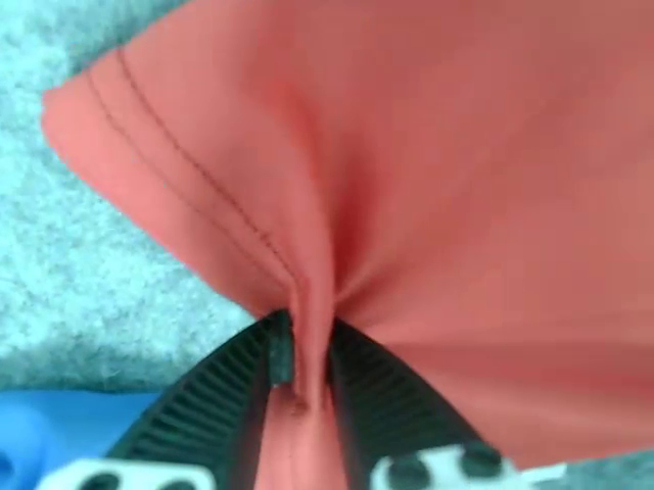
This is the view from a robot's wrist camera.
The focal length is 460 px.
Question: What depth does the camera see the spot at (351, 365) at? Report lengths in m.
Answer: Roughly 0.109 metres.

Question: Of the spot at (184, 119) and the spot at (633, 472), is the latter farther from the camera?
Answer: Yes.

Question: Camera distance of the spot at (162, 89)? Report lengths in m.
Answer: Roughly 0.096 metres.

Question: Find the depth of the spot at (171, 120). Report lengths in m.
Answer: Roughly 0.099 metres.

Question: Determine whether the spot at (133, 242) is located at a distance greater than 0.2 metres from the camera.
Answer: No.

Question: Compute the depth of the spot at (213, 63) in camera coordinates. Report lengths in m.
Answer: Roughly 0.094 metres.

